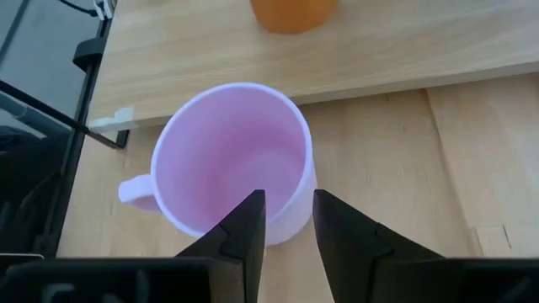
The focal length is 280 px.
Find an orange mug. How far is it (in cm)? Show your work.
Position in the image: (287, 16)
Edge pixels: (256, 16), (328, 16)
Size in the image = 328 - 256 = 72 px
Real size ≈ 5.6 cm
Depth = focal length · real size / size in the image = 280 · 5.6 / 72 = 21.8 cm
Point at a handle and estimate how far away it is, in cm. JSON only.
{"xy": [136, 190], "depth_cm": 15.9}
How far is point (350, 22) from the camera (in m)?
0.213
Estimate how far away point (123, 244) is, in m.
0.234
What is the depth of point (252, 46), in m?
0.226
